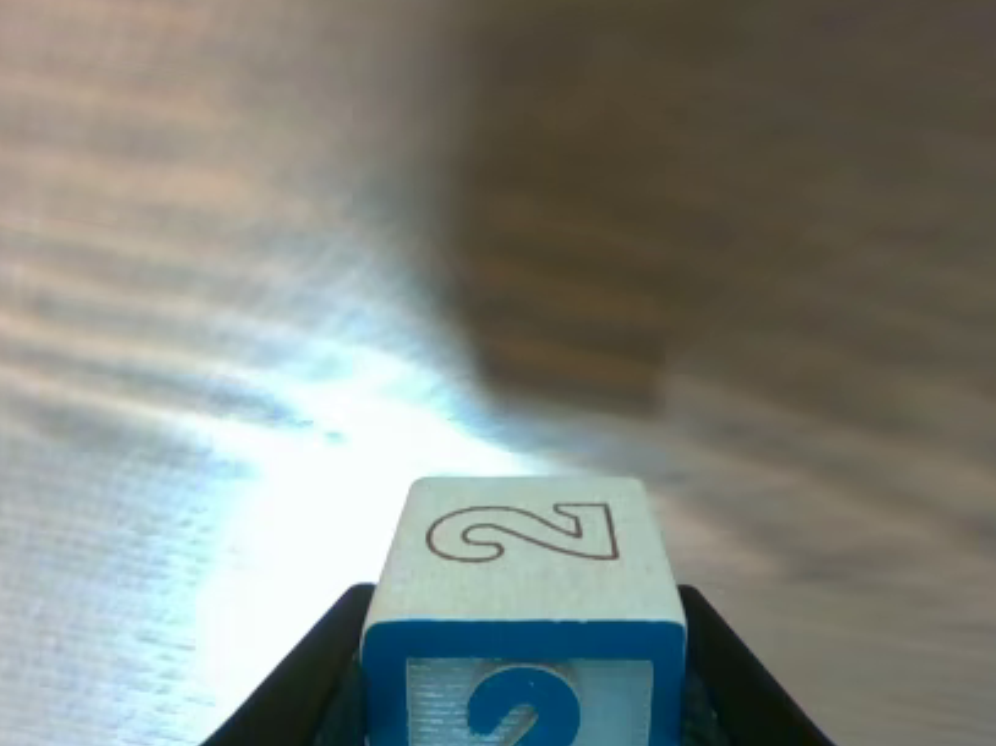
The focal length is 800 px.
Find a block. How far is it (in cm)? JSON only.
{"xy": [522, 629], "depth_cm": 7.3}
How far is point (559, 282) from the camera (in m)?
0.14
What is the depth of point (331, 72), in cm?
13.0
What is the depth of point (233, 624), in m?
0.15
